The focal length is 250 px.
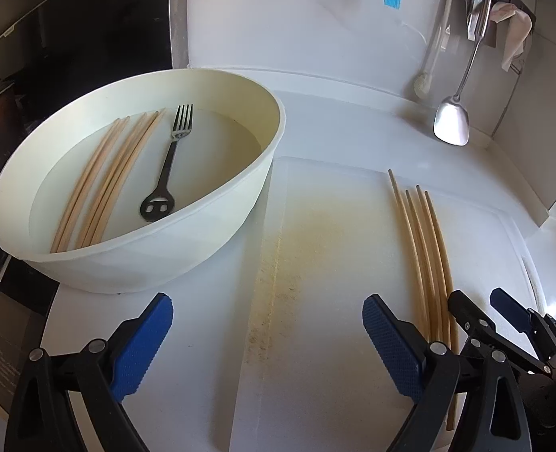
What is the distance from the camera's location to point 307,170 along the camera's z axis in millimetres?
244

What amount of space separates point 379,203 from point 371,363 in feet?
0.48

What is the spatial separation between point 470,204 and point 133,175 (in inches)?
15.61

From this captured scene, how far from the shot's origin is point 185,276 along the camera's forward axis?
16.6 centimetres

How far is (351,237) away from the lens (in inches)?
7.64

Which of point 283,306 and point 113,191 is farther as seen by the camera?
point 113,191

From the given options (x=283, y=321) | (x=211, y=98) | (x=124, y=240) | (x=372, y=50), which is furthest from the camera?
(x=372, y=50)

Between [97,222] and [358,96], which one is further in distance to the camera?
[358,96]

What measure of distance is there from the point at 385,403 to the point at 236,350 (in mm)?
103

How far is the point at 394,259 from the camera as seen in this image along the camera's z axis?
184 mm

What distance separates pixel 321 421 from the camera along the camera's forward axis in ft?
0.35

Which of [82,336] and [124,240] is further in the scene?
[82,336]

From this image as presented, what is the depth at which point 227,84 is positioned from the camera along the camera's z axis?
0.810 feet

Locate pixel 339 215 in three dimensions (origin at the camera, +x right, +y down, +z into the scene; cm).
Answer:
(5.3, -0.9, 20.9)

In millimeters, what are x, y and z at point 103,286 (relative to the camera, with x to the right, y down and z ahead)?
(-105, 36, 117)

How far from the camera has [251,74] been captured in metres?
0.39

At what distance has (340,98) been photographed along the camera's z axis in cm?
42.0

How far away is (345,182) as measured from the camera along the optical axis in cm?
23.8

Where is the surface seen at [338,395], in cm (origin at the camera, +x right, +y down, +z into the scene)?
(3.7, 10.1, 11.8)

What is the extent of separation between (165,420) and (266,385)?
0.07 m

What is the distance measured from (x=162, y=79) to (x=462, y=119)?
51.9 centimetres

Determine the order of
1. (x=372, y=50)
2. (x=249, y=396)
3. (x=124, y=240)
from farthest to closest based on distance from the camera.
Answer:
(x=372, y=50)
(x=249, y=396)
(x=124, y=240)

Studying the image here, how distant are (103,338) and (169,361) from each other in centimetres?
5.4
